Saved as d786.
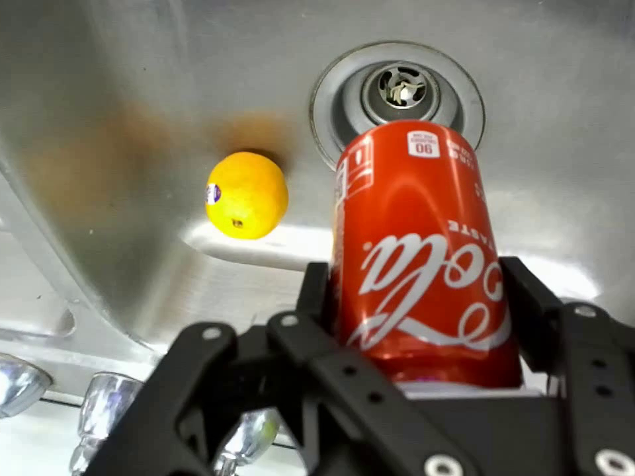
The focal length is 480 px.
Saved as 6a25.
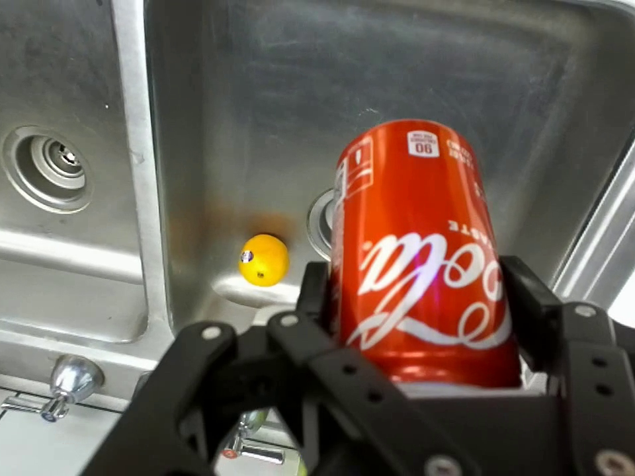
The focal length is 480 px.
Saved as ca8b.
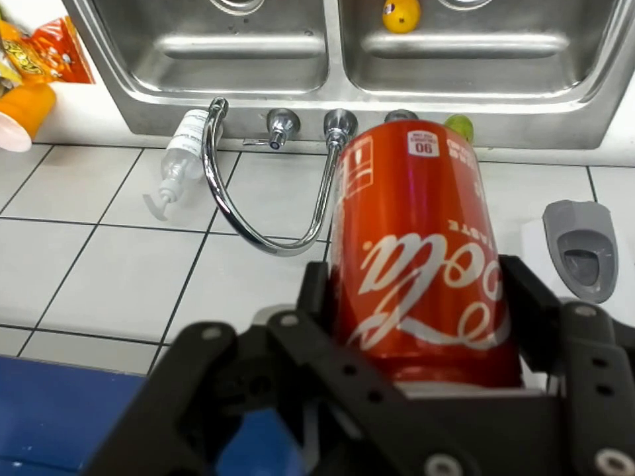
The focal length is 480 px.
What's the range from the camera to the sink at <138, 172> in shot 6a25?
41.5 centimetres.

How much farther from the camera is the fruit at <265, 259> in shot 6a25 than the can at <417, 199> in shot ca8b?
40.2 centimetres.

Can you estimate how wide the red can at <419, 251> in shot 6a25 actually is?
5.1 centimetres.

